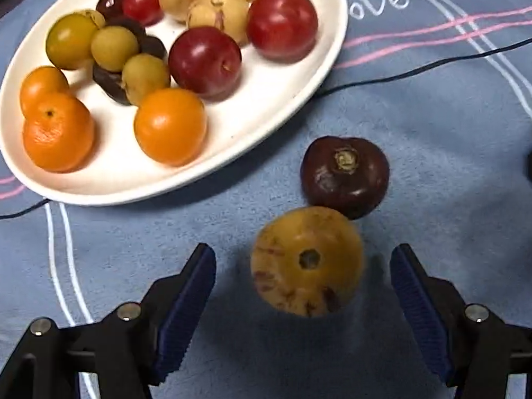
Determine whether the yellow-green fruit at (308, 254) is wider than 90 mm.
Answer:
No.
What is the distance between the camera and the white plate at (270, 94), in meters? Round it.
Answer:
Roughly 0.17 m.
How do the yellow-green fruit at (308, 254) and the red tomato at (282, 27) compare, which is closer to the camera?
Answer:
The yellow-green fruit is the nearer one.
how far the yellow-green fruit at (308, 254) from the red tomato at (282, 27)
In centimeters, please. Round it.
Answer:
11 cm
